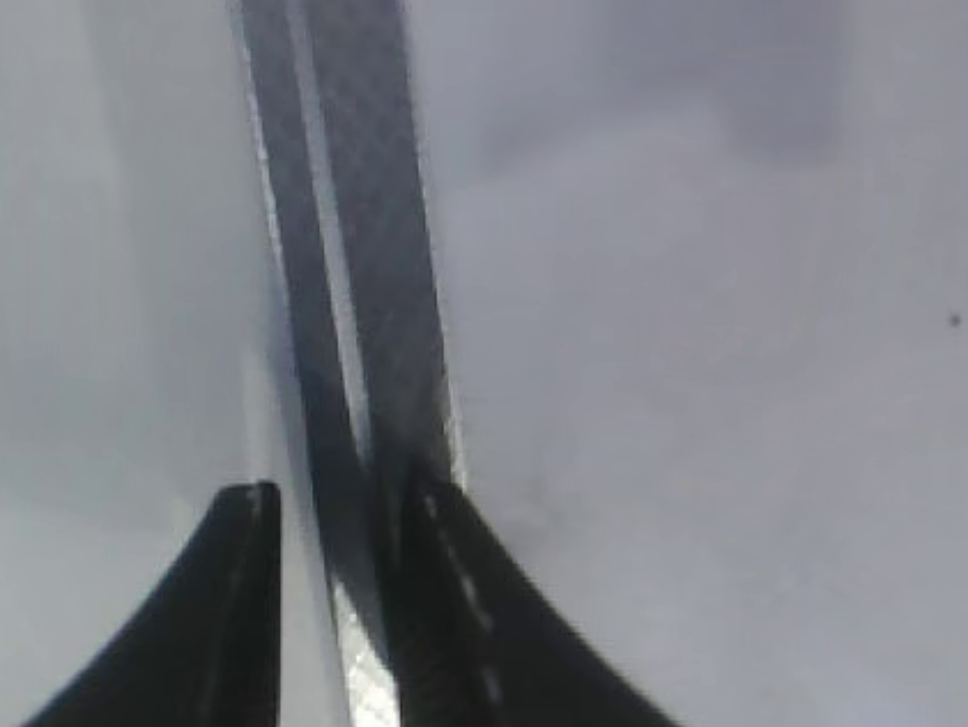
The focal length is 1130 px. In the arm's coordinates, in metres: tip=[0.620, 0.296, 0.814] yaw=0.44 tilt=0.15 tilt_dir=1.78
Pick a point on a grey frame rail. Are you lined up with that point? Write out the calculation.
Grey frame rail: at (352, 286)
Spot straight below the gripper: (343, 575)
Gap right in the image ≈ 0.000 m
Gap up in the image ≈ 0.033 m
Image right, in the arm's axes = (cos(yaw), sin(yaw)) = (cos(0.44), sin(0.44)) = (0.905, 0.426)
Image up, in the arm's axes = (-sin(yaw), cos(yaw)) = (-0.426, 0.905)
Move = gap right × image right + gap up × image up = 0.000 × (0.905, 0.426) + 0.033 × (-0.426, 0.905) = (-0.014, 0.030) m
Goal = tip + move = (0.620, 0.296) + (-0.014, 0.030) = (0.606, 0.326) m
Distance to move = √((-0.014)² + 0.030²) = 0.033 m
Lined up (within 0.02 m)? 0.033 ≥ 0.02, so no
